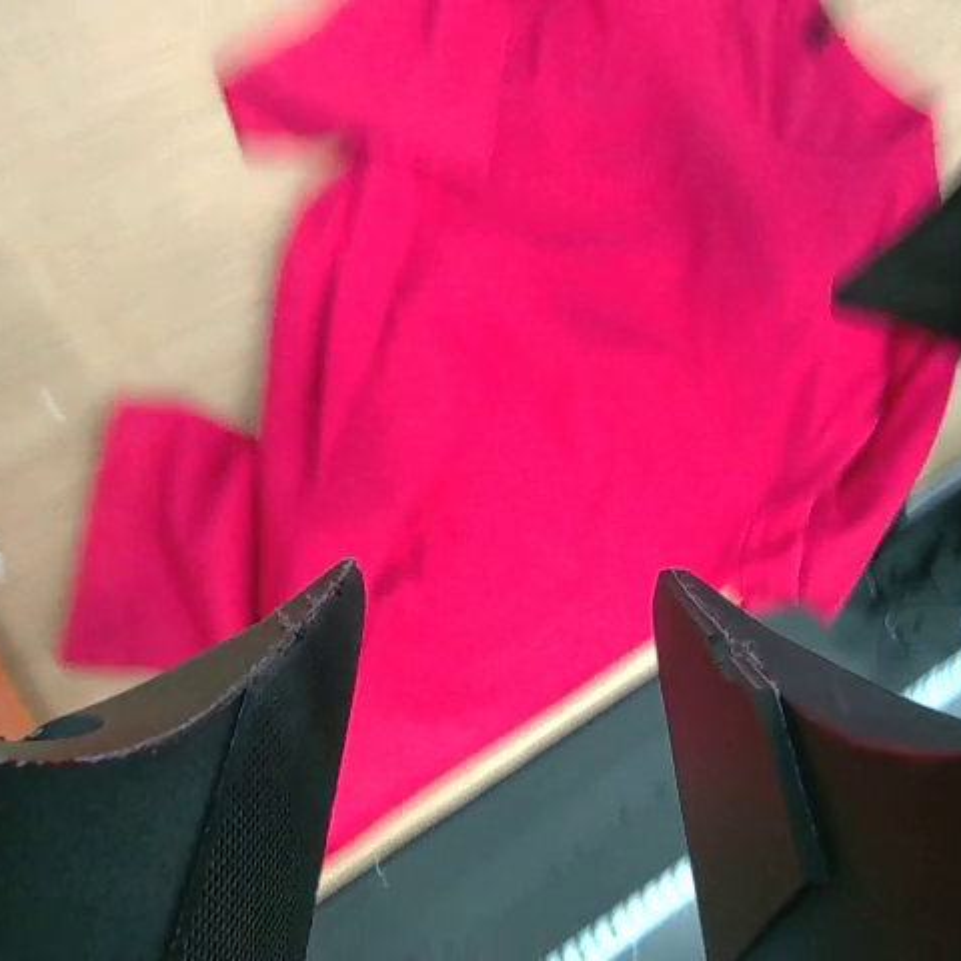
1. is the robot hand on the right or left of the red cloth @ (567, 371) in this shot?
left
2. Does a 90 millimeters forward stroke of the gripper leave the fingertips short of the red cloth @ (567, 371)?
yes
